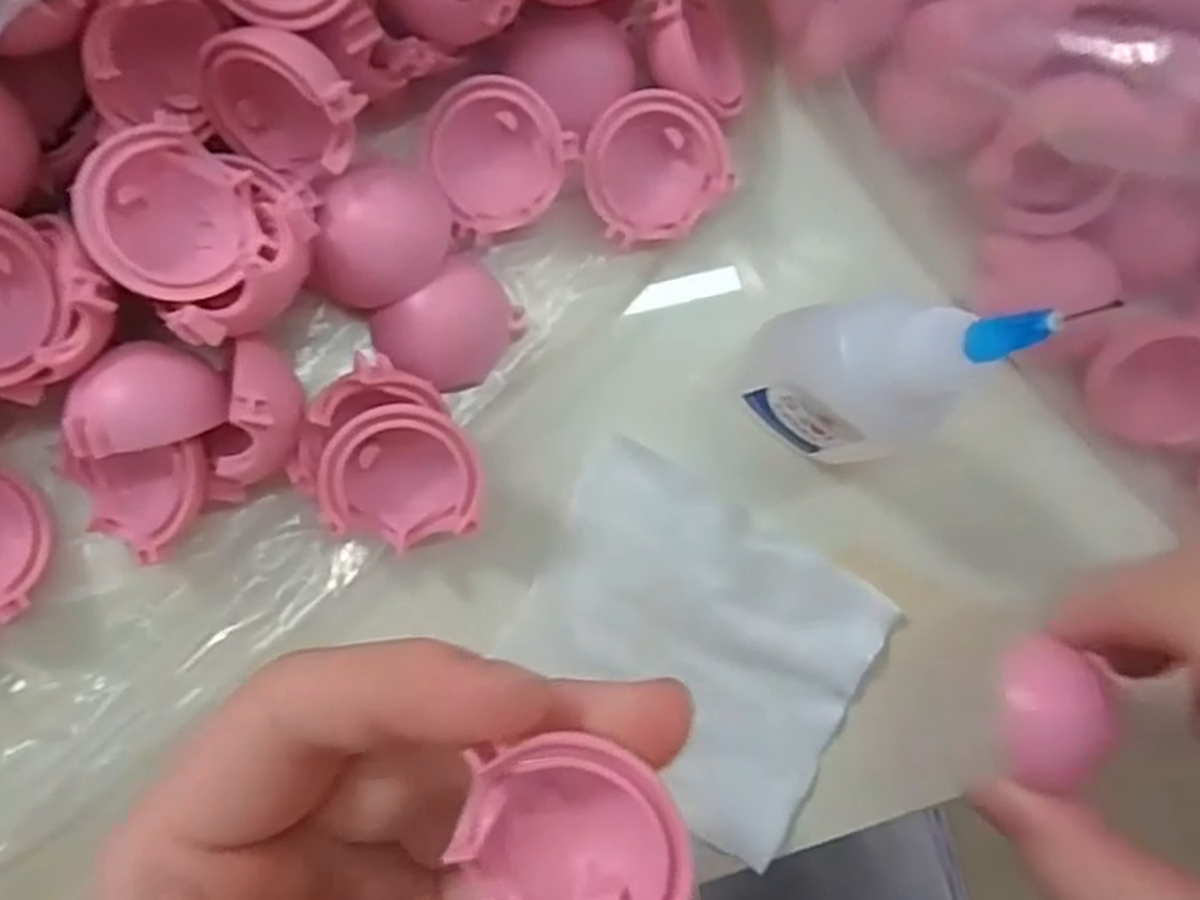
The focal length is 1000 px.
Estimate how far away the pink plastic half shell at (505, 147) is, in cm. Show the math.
Edges: (493, 75), (493, 239)
Physical size ≈ 3.3 cm
Apparent size = 239 - 75 = 164 px
Depth = focal length · physical size / apparent size = 1000 · 3.3 / 164 = 20.1 cm
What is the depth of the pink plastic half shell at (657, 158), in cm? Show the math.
Edges: (657, 89), (657, 243)
Physical size ≈ 3.2 cm
Apparent size = 243 - 89 = 154 px
Depth = focal length · physical size / apparent size = 1000 · 3.2 / 154 = 20.8 cm
